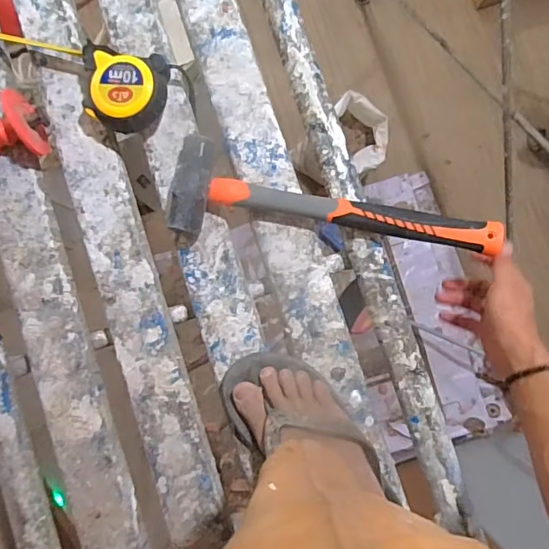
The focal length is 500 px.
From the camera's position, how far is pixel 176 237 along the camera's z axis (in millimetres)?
575

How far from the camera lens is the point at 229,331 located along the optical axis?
0.570m

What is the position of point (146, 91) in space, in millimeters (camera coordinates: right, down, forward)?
(-140, -200, 535)

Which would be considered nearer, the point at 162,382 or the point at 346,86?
the point at 162,382

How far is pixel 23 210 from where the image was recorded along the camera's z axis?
1.898ft

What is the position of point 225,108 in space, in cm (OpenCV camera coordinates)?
(-5.9, -19.7, 58.5)

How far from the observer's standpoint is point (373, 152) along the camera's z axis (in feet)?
6.480

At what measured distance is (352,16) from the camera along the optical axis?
2332mm

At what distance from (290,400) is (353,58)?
84.75 inches

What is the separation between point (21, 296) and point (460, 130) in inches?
82.27

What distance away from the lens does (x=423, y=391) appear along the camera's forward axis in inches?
22.37

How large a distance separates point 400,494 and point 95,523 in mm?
337

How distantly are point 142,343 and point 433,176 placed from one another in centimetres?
205.9

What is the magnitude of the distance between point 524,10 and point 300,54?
240.2 cm

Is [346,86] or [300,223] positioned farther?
[346,86]

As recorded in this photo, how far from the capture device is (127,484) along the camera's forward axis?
57.2 cm

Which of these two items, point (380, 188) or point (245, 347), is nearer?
point (245, 347)

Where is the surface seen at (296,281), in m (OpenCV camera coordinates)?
(0.025, 0.008, 0.576)

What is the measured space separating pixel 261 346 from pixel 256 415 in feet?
0.258

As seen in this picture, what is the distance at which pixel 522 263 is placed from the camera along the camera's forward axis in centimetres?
233.9

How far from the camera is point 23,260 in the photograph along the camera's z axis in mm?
573
